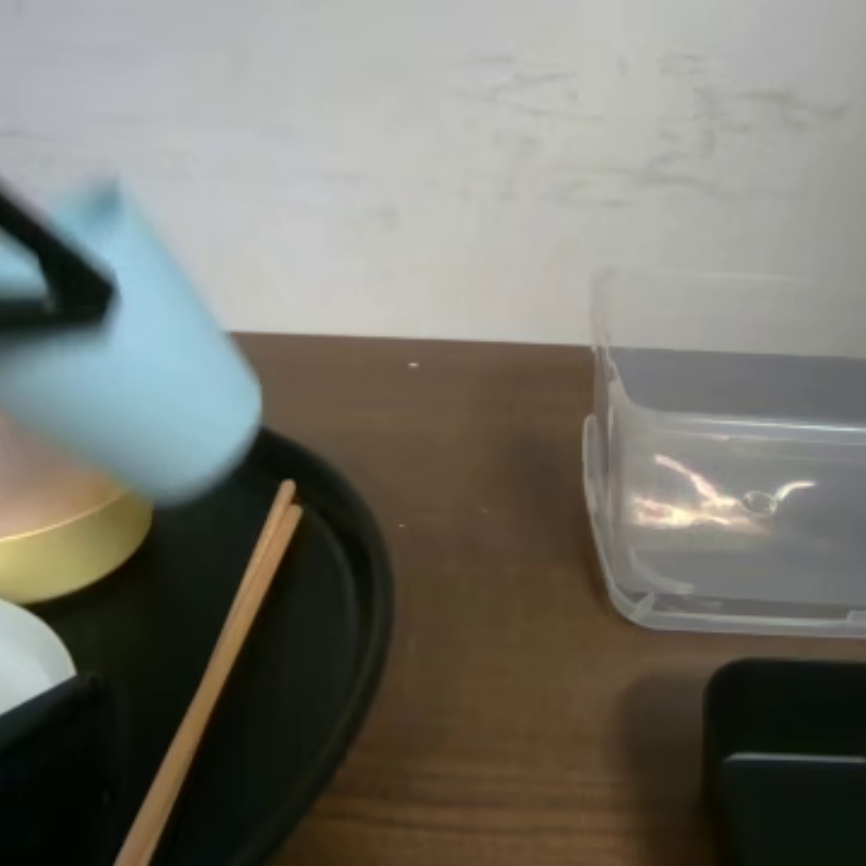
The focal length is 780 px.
Gripper fingertips — closer to the chopstick at column 171, row 773 or the pink cup at column 15, row 489? Reply in plain English.
Nearer: the chopstick

